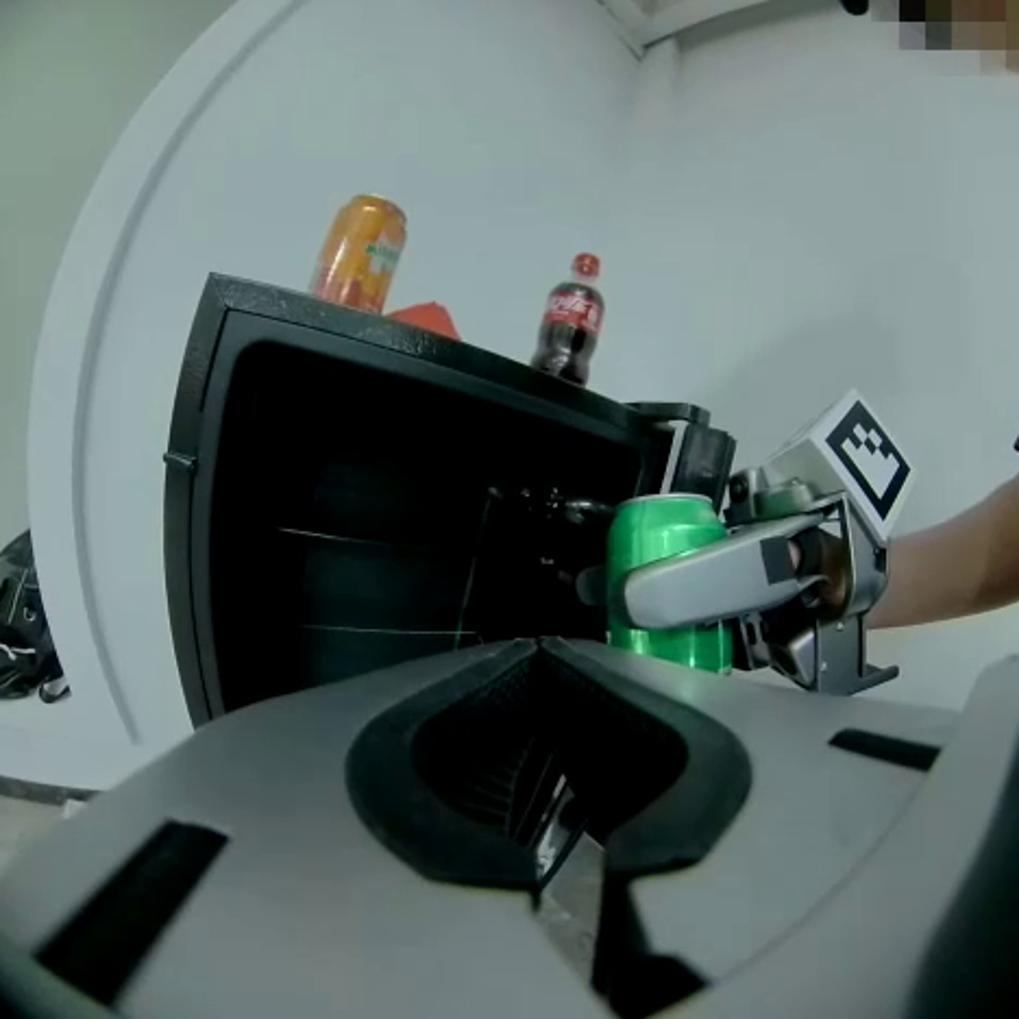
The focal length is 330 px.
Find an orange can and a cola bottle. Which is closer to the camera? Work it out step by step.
Orange can: pixel (360, 255), depth ≈ 21.3 cm
Cola bottle: pixel (573, 321), depth ≈ 30.7 cm
Comparison: 21.3 < 30.7
Closer to the camera: orange can
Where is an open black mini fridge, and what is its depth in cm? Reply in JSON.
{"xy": [390, 525], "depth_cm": 48.2}
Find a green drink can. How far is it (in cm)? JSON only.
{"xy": [665, 525], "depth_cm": 15.5}
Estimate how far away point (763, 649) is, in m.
0.168
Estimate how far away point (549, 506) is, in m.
0.332
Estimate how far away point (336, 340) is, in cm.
17.5
